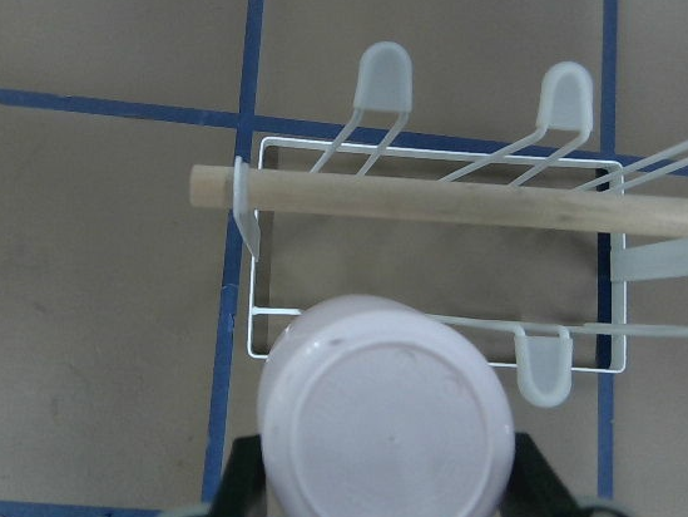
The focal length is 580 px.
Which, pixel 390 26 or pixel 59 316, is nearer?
pixel 59 316

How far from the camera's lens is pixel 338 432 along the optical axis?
0.445ft

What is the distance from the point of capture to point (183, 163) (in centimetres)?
35.4

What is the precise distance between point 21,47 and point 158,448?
25.6 cm

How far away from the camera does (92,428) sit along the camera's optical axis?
0.33 metres

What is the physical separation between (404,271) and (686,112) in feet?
0.72

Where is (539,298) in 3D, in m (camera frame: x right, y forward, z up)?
(0.122, 0.365, -0.025)

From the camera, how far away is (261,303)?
0.35m

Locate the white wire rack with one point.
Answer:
[435, 159]

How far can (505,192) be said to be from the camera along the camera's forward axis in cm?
19.0

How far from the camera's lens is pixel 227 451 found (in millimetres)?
339

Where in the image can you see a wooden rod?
[435, 198]

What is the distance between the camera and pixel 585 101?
21.2 centimetres

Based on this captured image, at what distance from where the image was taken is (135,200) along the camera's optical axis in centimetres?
34.9

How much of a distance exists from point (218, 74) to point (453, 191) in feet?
0.75

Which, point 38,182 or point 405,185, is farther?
point 38,182

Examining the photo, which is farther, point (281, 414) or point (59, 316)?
point (59, 316)

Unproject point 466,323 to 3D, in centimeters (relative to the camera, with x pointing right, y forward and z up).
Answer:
(7.5, 35.7, -3.9)

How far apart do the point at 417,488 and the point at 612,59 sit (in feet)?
1.15

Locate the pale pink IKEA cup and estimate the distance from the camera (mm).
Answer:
[385, 423], 137 mm
